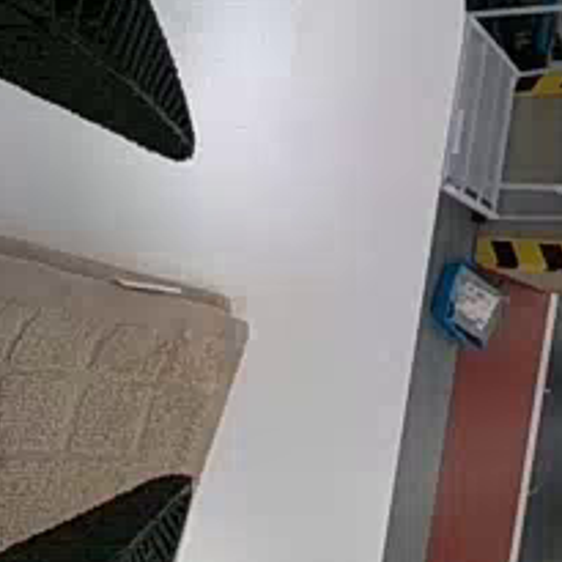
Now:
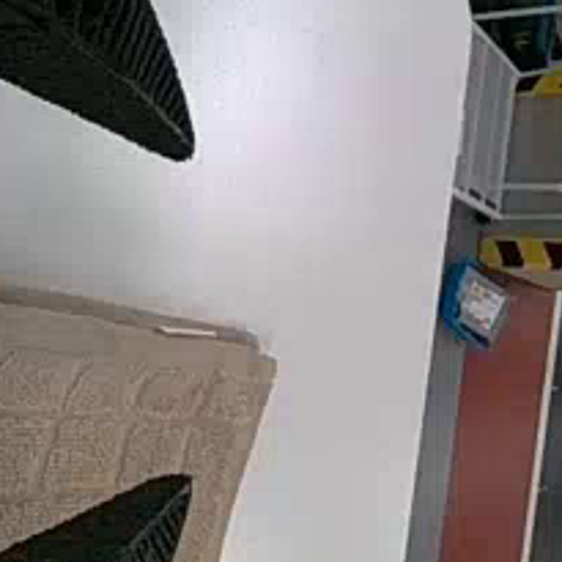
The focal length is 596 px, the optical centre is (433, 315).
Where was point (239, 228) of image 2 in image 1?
[207, 213]
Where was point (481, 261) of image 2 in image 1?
[476, 261]
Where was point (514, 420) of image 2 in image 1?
[505, 422]
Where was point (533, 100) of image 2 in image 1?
[532, 99]
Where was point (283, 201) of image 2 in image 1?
[256, 186]
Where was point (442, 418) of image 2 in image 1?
[433, 418]
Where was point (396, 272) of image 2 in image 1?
[378, 266]
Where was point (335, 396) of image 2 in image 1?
[309, 394]
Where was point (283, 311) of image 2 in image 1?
[254, 302]
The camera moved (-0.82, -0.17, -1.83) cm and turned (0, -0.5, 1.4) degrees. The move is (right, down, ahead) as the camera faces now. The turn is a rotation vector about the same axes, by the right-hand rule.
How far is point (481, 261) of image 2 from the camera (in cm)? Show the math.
Match in image 1: (476, 261)
Lens distortion: small
Corrected for the turn = (476, 261) rotated by (0, 0.5, -1.4) degrees = (480, 260)
Disparity in x = 480 - 481 = -1 px, too small to triangulate
Depth by eye ≈ 220.6 cm
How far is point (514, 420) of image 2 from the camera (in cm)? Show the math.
Match in image 1: (505, 422)
Lens distortion: small
Corrected for the turn = (505, 422) rotated by (0, 0.5, -1.4) degrees = (513, 420)
Disparity in x = 513 - 514 = -1 px, too small to triangulate
Depth by eye ≈ 266.4 cm
